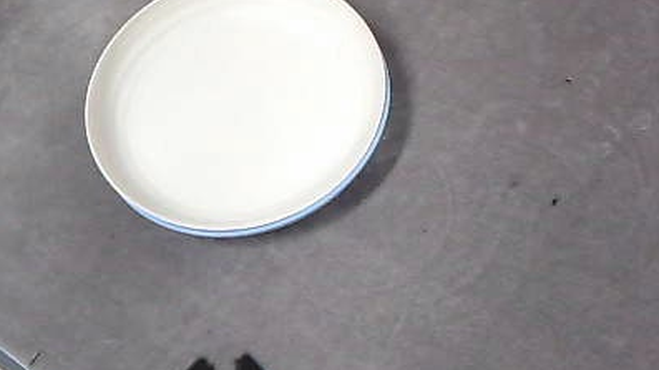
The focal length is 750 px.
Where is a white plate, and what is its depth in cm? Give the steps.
Pixel: (238, 93)
Edges: (101, 171), (372, 35)
Size in the image = √((372 − 101)² + (171 − 35)²) = 303 px
Real size ≈ 20.0 cm
Distance from the camera = focal length × real size ÷ size in the image = 750 × 20.0 ÷ 303 = 49.5 cm
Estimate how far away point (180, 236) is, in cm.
48.8
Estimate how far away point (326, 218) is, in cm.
46.7
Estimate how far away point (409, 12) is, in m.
0.528
